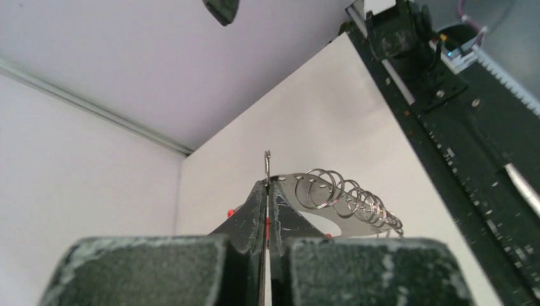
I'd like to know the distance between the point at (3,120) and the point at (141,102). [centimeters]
32 cm
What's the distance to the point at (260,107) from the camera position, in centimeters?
81 cm
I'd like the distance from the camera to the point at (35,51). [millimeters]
698 mm
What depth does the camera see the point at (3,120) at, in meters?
0.65 m
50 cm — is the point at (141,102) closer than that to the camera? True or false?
False
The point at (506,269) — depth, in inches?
13 in
